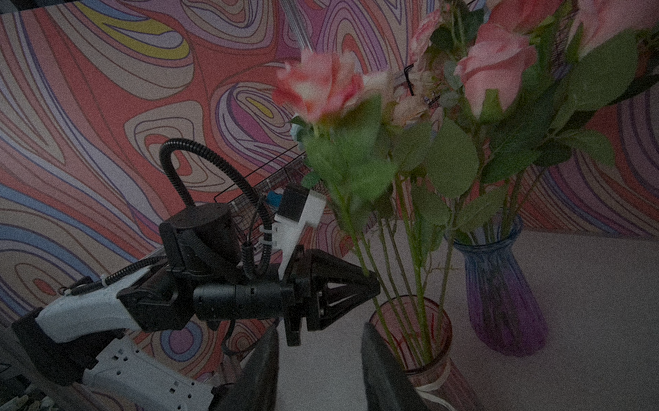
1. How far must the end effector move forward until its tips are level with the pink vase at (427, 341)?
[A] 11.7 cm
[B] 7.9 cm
A
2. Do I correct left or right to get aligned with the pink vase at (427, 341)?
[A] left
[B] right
B
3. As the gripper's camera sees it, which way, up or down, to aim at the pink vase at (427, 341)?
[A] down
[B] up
A
